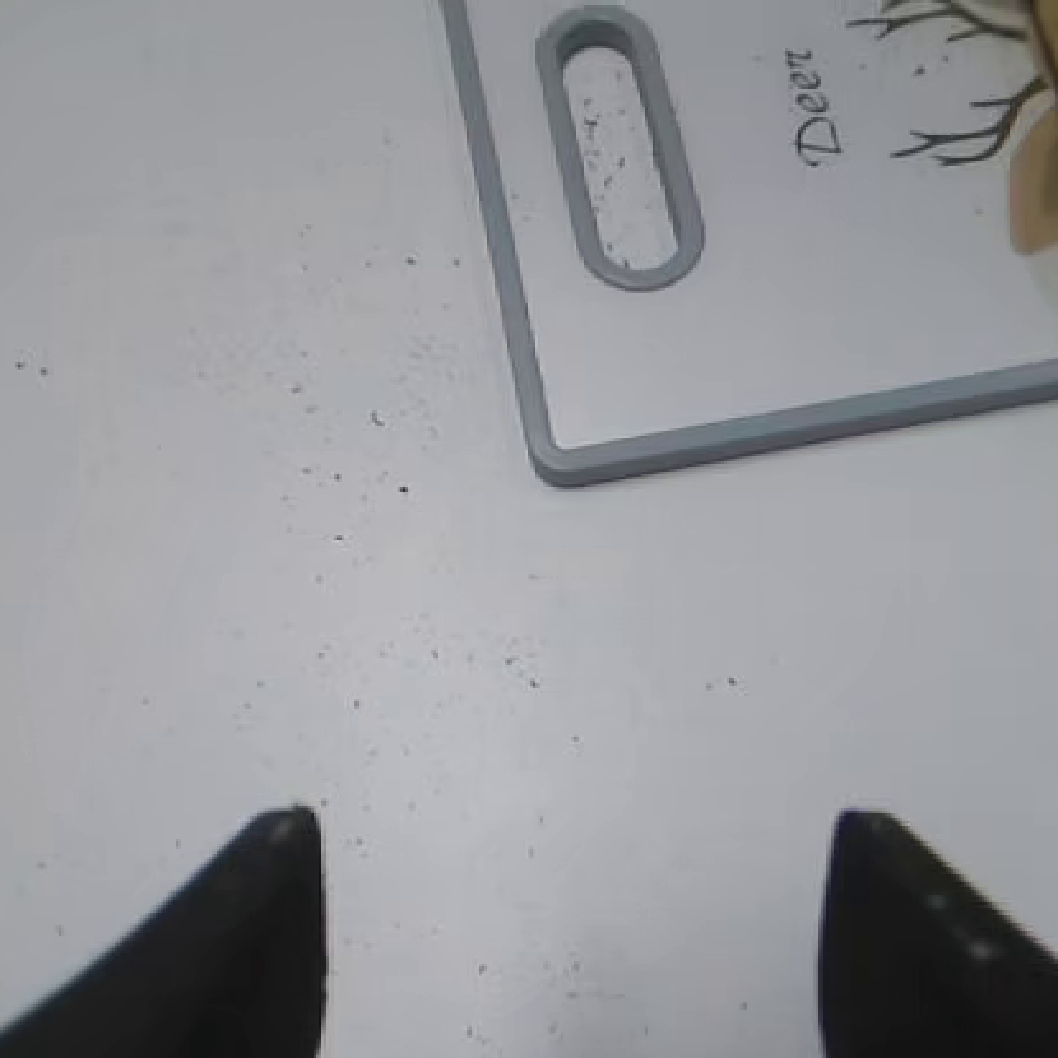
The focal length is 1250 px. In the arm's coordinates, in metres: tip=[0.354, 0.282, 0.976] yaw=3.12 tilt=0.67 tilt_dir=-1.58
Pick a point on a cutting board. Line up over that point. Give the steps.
Cutting board: at (868, 266)
Spot straight below the gripper: (567, 954)
Offset right in the picture ≈ 0.094 m
Offset up in the picture ≈ 0.209 m
Picture right, in the arm's axes = (cos(yaw), sin(yaw)) = (cos(3.12), sin(3.12)) = (-1.000, 0.022)
Picture up, in the arm's axes = (-sin(yaw), cos(yaw)) = (-0.022, -1.000)
Move = offset right · picture right + offset up · picture up = 0.094 · (-1.000, 0.022) + 0.209 · (-0.022, -1.000) = (-0.099, -0.207) m
Goal = tip + move = (0.354, 0.282) + (-0.099, -0.207) = (0.255, 0.075) m
Distance to move = √((-0.099)² + (-0.207)²) = 0.229 m
Lined up to begin with (within 0.02 m)? 0.229 ≥ 0.02, so no
